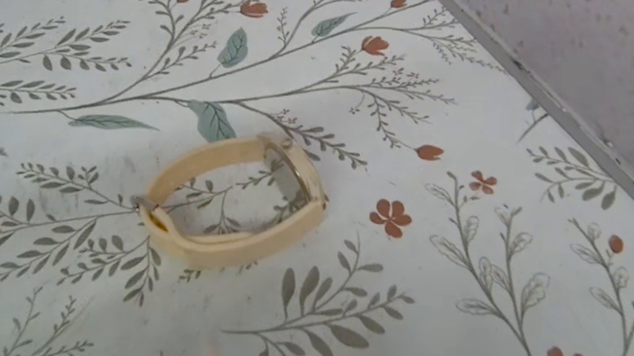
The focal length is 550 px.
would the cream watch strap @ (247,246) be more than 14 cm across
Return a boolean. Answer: false
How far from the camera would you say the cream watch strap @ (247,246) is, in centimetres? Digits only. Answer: 19.3
